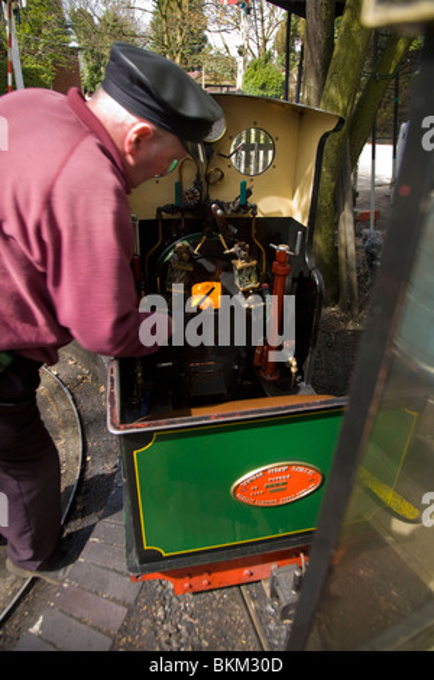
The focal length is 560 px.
range the point at (313,437) to the black flat cap at pixel (161,94) (millimetres): 714
range the point at (12,336) to the point at (88,180) (millimetres): 325
the point at (313,437) depth (millimetres): 1141
the black flat cap z-depth (millimetres): 964
viewer distance to the point at (145,97) (millimetres): 973
range to the point at (12,336) (millimetres): 1029
estimated depth of the point at (88,180) (millimetres): 927
